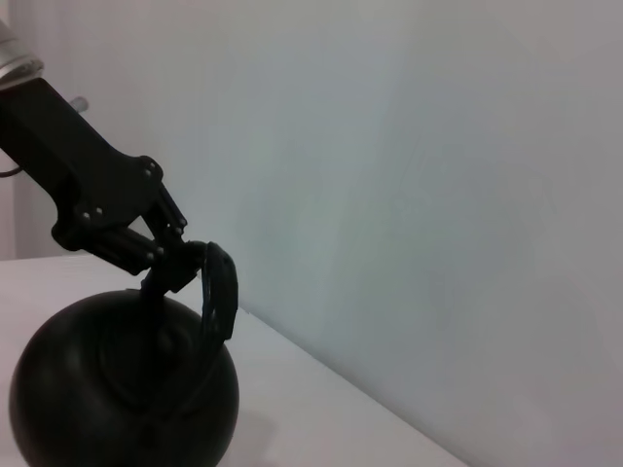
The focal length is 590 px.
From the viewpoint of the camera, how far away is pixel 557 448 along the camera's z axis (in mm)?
424

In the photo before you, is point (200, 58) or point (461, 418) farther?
point (200, 58)

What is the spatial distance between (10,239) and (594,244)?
4.593 feet

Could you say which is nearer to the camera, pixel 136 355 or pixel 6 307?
pixel 136 355

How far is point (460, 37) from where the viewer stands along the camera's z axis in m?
0.441

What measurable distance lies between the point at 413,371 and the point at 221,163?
0.346 m

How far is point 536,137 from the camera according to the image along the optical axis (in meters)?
0.407

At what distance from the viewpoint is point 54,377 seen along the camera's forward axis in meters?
0.314

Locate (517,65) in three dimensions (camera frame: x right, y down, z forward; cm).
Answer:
(13.8, -11.7, 41.2)

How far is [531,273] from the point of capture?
0.423 metres

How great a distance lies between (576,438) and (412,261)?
17.9 centimetres

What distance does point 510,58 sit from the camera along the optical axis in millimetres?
415

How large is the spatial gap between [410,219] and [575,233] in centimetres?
14.0

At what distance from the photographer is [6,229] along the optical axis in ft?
4.673

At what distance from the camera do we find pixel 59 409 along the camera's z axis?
30.6cm

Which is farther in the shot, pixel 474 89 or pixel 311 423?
pixel 311 423

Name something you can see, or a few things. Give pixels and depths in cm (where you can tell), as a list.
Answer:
- teapot [118,390]
- pale wall [409,195]: 49.7 cm
- handle [219,293]

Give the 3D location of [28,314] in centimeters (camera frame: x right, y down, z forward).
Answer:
(-30.9, 8.5, 63.7)
